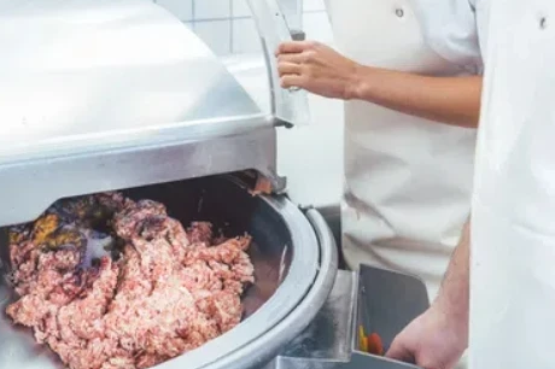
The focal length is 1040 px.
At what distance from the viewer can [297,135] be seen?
2328 millimetres

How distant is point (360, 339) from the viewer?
1.32m

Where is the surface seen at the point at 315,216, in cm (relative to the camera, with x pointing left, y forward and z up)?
(-5, 148, -4)

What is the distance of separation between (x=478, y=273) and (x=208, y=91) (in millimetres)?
455

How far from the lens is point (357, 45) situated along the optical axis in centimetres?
186

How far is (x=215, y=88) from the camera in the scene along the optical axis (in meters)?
1.46

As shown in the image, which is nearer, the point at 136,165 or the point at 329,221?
the point at 136,165

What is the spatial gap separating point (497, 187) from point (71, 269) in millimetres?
595

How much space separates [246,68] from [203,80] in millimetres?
879

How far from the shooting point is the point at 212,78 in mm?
1478

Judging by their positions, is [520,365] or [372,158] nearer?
[520,365]

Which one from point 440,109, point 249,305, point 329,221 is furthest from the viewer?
point 329,221

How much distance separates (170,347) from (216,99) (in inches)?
14.5

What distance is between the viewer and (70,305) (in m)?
1.36

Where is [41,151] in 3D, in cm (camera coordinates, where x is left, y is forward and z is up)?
(29, 127, 4)

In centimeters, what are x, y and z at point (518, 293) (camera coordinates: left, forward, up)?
(-27, 118, -12)

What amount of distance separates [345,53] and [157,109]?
0.59m

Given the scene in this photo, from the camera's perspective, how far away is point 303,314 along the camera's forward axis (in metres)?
1.19

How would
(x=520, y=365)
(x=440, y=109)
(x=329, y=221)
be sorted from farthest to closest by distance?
(x=329, y=221) > (x=440, y=109) > (x=520, y=365)

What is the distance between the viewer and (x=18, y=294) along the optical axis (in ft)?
4.70

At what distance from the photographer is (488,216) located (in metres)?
1.22

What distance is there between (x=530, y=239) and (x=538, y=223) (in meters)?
0.02
